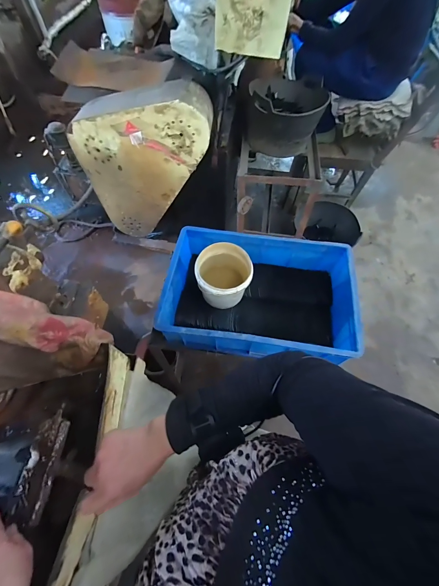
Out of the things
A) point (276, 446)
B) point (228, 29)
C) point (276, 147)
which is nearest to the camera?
point (276, 446)

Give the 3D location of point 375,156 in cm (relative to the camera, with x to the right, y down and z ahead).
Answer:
(90.5, -79.1, 146.9)

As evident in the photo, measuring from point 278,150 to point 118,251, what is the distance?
1109mm

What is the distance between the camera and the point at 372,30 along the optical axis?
1050 mm

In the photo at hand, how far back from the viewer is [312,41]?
1.21 meters

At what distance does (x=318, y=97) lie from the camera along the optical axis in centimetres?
122.3

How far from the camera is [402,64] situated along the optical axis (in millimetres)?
1090

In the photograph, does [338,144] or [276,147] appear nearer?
[276,147]

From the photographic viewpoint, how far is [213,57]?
921 mm

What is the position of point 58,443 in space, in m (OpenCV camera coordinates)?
(-0.290, 0.270, 0.456)

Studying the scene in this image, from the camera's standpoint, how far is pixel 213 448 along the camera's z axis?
367 millimetres

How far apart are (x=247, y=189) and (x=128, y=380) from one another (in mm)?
1667

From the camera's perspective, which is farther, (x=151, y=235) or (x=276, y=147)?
(x=151, y=235)

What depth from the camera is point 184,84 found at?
2.972 ft

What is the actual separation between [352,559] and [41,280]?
2.659 ft

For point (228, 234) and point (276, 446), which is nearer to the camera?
point (276, 446)

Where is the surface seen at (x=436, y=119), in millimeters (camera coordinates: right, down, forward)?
(1725, -1378, 2016)

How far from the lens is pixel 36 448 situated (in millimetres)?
464

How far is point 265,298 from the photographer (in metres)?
0.84

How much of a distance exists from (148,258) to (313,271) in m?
1.07

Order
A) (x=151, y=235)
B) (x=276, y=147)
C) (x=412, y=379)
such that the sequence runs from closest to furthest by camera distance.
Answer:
(x=276, y=147) < (x=412, y=379) < (x=151, y=235)

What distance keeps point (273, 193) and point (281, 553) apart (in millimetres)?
2110

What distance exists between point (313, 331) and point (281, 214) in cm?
134.4
